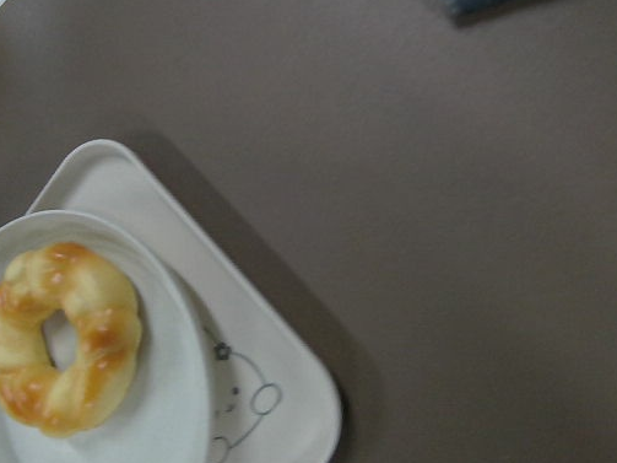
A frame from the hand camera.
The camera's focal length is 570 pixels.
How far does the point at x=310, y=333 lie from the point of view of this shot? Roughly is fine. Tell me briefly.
Roughly 27 cm from the viewpoint.

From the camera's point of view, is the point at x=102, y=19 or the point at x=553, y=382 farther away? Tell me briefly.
Probably the point at x=102, y=19.

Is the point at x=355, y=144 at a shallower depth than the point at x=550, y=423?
Nope

